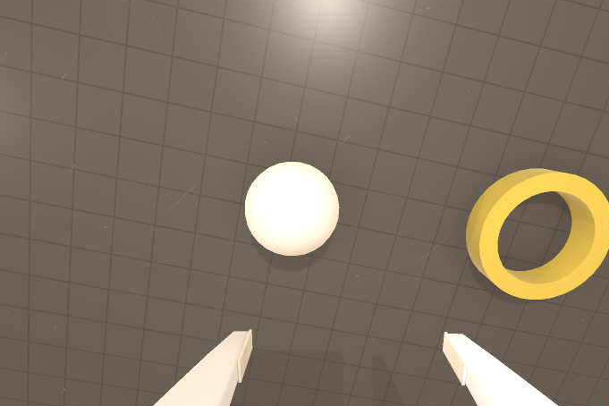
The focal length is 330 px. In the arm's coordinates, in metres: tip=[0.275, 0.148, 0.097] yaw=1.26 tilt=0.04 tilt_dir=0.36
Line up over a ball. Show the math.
Ball: pixel (291, 208)
Where the gripper would land: (331, 233)
Gap right in the picture ≈ -0.026 m
Gap up in the picture ≈ 0.026 m
Picture right, in the arm's axes = (cos(yaw), sin(yaw)) = (cos(1.26), sin(1.26)) = (0.306, 0.952)
Picture up, in the arm's axes = (-sin(yaw), cos(yaw)) = (-0.952, 0.306)
Move = gap right × picture right + gap up × picture up = -0.026 × (0.306, 0.952) + 0.026 × (-0.952, 0.306) = (-0.033, -0.017) m
New position = tip + move = (0.275, 0.148) + (-0.033, -0.017) = (0.242, 0.131) m
Length of the move = √((-0.033)² + (-0.017)²) = 0.037 m
Lined up before the move (within 0.02 m)? 0.037 ≥ 0.02, so no
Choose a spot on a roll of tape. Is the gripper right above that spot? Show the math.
Roll of tape: pixel (573, 254)
Where the gripper would land: (331, 233)
Gap right in the picture ≈ 0.202 m
Gap up in the picture ≈ -0.024 m
Picture right, in the arm's axes = (cos(yaw), sin(yaw)) = (cos(1.26), sin(1.26)) = (0.306, 0.952)
Picture up, in the arm's axes = (-sin(yaw), cos(yaw)) = (-0.952, 0.306)
Move = gap right × picture right + gap up × picture up = 0.202 × (0.306, 0.952) + (-0.024) × (-0.952, 0.306) = (0.085, 0.185) m
New position = tip + move = (0.275, 0.148) + (0.085, 0.185) = (0.360, 0.333) m
Length of the move = √(0.085² + 0.185²) = 0.204 m
Lined up (within 0.02 m)? 0.204 ≥ 0.02, so no
